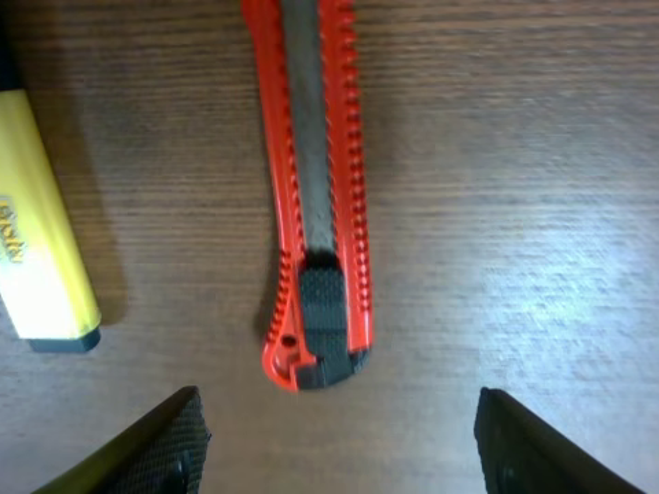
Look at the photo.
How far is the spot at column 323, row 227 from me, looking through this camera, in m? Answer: 0.126 m
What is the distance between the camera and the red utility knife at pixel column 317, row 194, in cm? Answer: 12.1 cm
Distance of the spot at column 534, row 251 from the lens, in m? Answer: 0.131 m
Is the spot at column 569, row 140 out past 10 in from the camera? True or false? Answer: false
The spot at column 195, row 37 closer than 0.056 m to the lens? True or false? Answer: false
